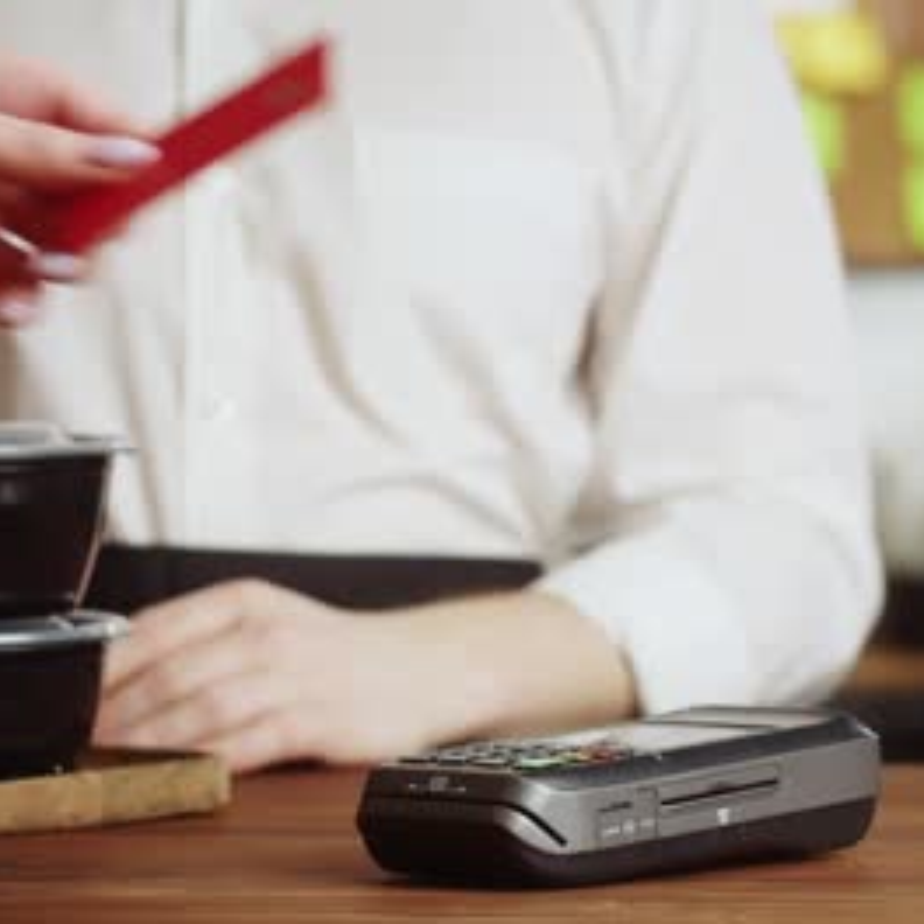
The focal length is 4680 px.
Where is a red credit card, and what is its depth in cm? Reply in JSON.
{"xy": [190, 152], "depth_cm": 129.9}
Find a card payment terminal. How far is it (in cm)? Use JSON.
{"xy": [624, 799], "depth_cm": 119.2}
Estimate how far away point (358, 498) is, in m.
1.64
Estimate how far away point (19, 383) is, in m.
1.61
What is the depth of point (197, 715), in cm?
144.3
